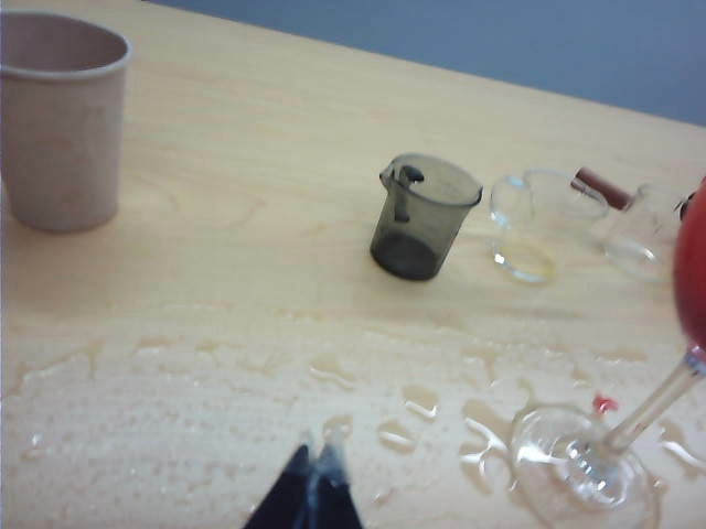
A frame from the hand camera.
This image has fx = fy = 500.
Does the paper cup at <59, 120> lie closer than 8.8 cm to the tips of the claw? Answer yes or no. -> No.
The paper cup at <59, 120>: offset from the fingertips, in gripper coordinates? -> Left by 12.9 cm, up by 2.7 cm, forward by 16.5 cm.
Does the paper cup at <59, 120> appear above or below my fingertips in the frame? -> Above.
